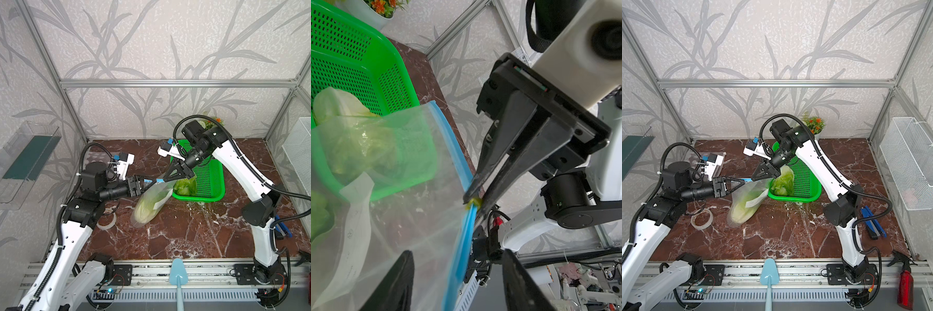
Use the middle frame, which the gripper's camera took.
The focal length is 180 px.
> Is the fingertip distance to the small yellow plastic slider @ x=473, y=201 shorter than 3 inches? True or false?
True
